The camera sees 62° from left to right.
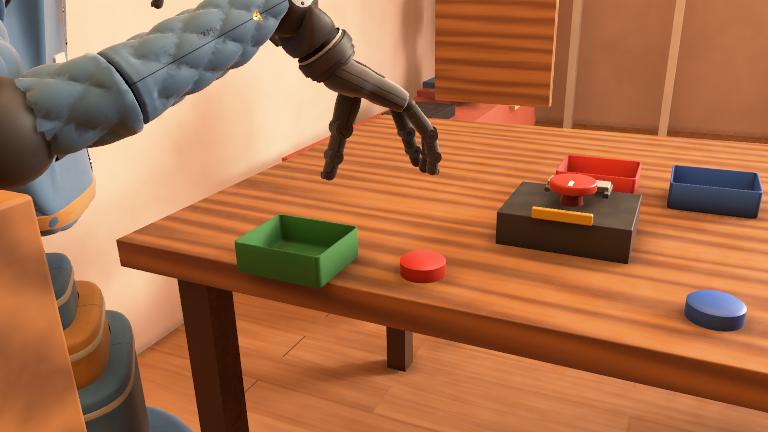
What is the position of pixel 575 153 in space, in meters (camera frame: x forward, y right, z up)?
(1.343, 0.406, 0.132)

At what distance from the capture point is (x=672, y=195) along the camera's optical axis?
1.013 m

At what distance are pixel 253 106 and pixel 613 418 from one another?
159.7 cm

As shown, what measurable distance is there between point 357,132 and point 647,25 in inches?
140.39

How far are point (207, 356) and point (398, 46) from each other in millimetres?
2694

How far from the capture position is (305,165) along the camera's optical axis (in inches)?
51.26

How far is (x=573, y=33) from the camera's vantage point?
409.0 cm

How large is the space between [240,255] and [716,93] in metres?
4.379

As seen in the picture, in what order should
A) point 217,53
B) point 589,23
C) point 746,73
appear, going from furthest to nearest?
point 589,23
point 746,73
point 217,53

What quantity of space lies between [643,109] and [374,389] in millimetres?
3584

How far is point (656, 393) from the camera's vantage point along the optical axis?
69.22 inches

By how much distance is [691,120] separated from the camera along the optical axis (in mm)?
4458

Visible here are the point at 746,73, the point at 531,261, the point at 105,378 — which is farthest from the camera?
the point at 746,73

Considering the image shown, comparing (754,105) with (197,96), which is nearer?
(197,96)

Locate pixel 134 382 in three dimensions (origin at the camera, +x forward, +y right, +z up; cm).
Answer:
(114.8, -45.2, -30.2)

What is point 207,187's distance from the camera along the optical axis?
7.174 ft

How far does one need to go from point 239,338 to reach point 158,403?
364 millimetres

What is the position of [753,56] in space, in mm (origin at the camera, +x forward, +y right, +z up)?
(4172, 2433, 1050)

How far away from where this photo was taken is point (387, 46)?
3.328 metres

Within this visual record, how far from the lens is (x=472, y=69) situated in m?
2.142

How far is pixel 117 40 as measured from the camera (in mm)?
1761

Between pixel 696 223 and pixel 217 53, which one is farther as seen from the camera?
pixel 696 223

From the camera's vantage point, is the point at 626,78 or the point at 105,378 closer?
the point at 105,378
